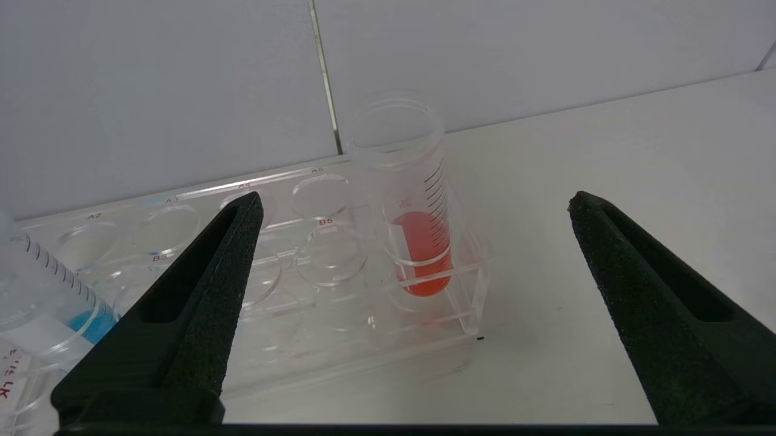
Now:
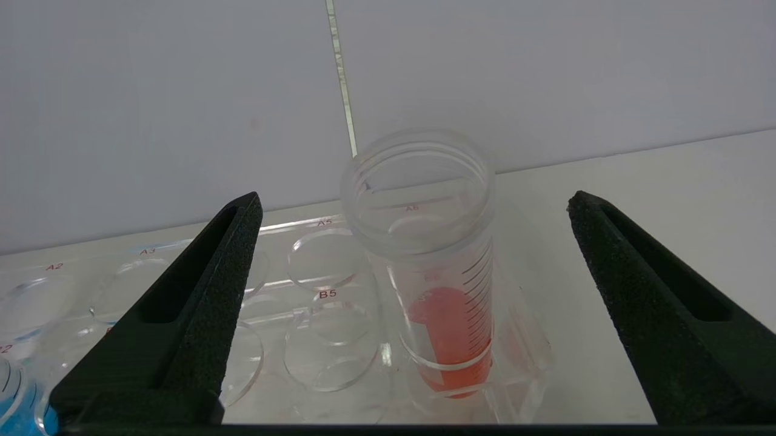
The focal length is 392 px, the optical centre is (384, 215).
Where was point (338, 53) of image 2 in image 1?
[315, 26]
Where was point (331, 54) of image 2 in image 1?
[309, 26]
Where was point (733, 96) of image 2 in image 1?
[656, 57]
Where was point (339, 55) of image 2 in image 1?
[315, 27]
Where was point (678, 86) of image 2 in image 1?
[610, 49]
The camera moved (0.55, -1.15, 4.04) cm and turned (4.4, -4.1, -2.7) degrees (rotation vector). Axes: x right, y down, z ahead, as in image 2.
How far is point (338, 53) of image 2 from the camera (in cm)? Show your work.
In image 1: (315, 26)
Lens distortion: small
Corrected for the turn = (315, 26) rotated by (-4.4, 4.1, 2.7) degrees = (353, 61)
Disparity in x = 353 - 338 = 15 px
Pixels from centre = 353 - 384 = -31 px
Depth = (focal length * move right - pixels from centre * move ahead) / disparity = (392 * 0.55 - (-31) * 4.04) / 15 = (215.6 - (-125.24)) / 15 = 340.84 / 15 = 22.7 cm
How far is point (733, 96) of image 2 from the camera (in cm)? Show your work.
In image 1: (656, 57)
Lens distortion: small
Corrected for the turn = (656, 57) rotated by (-4.4, 4.1, 2.7) degrees = (698, 97)
Disparity in x = 698 - 733 = -35 px
Pixels from centre = 698 - 384 = 314 px
Depth = (focal length * move right - pixels from centre * move ahead) / disparity = (392 * 0.55 - 314 * 4.04) / (-35) = (215.6 - 1268.56) / (-35) = -1052.96 / (-35) = 30.1 cm
